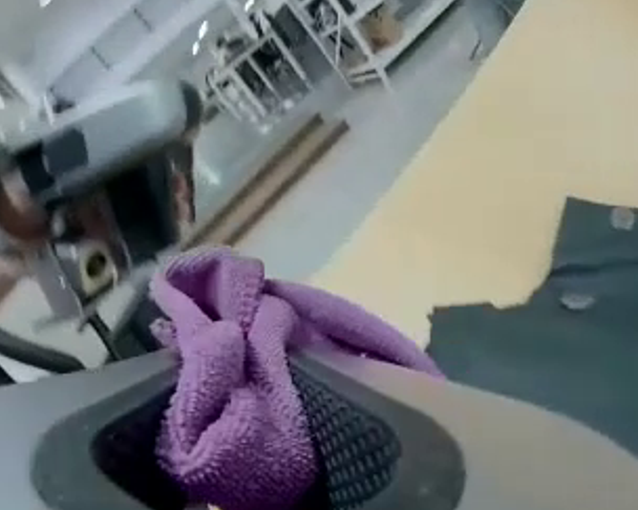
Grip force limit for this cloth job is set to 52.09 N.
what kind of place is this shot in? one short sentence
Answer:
It looks like an indoor workshop or lab with a pale yellow tabletop and metal shelving in the background.
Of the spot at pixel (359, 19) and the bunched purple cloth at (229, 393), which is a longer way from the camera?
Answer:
spot at pixel (359, 19)
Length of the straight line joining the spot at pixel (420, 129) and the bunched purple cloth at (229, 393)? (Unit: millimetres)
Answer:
2218
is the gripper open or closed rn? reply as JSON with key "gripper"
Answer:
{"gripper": "closed"}
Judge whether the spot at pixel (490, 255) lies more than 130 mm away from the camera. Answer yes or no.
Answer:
yes
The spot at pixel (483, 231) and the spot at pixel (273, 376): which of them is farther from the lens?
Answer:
spot at pixel (483, 231)
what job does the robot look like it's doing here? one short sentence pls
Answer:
It seems to be handling a purple cloth, probably picking it up or moving it.
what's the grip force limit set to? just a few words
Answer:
52.09 N
